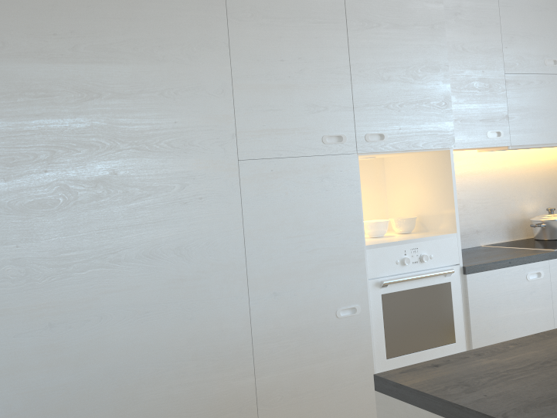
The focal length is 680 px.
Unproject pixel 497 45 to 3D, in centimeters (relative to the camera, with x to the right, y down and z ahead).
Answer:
(125, -93, 383)

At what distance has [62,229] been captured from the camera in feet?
8.31

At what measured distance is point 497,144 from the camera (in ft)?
12.5

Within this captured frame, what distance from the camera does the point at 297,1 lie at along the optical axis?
118 inches

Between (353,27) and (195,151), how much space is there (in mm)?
989

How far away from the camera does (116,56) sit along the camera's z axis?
103 inches

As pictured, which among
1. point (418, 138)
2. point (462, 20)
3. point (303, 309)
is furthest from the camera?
point (462, 20)

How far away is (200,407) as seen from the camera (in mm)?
2782

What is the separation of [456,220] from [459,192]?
2.63 feet

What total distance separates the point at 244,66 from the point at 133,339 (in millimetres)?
1196

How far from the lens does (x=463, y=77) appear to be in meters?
3.71

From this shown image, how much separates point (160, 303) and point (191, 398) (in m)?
0.40

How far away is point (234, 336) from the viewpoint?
112 inches

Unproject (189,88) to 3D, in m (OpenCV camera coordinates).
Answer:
(-0.36, -0.49, 2.76)

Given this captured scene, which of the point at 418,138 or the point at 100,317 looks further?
the point at 418,138

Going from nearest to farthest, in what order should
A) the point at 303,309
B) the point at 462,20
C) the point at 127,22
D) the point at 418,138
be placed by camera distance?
the point at 127,22 → the point at 303,309 → the point at 418,138 → the point at 462,20

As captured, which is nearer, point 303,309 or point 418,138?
point 303,309

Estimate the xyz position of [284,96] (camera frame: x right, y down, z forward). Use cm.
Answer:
(3, -49, 296)

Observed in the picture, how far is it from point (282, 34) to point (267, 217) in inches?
31.6

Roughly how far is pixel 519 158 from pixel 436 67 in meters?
1.39

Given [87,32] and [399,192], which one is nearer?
[87,32]

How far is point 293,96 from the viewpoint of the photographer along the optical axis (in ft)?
9.78

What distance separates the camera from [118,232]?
263 cm
